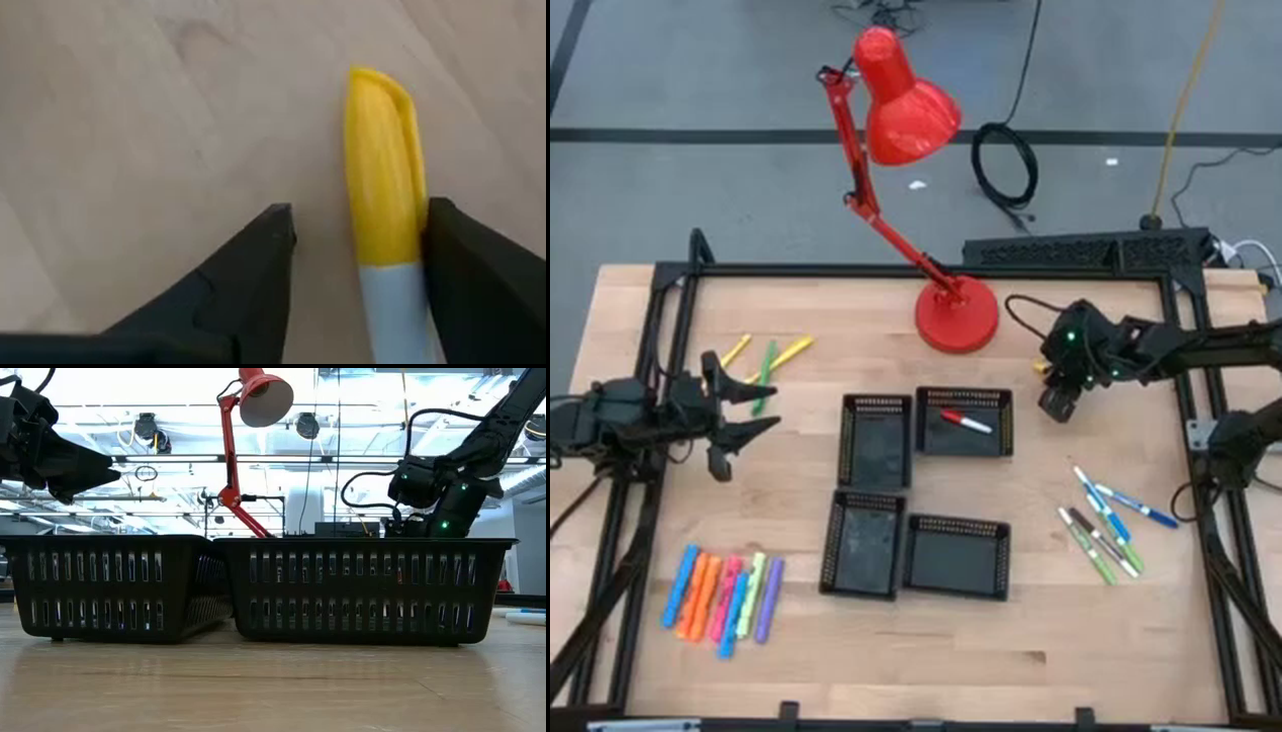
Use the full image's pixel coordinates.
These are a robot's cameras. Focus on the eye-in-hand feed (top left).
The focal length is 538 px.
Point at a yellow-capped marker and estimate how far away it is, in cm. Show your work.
Position in the image: (383, 190)
Opposite edges: (353, 251), (420, 243)
Size in pixels = √((420 − 353)² + (251 − 243)²) = 67 px
True size ≈ 1.2 cm
Depth = focal length × true size / size in pixels = 538 × 1.2 / 67 = 9.6 cm
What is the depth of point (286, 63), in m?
0.102
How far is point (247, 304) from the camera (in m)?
0.065
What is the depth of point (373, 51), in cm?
10.2
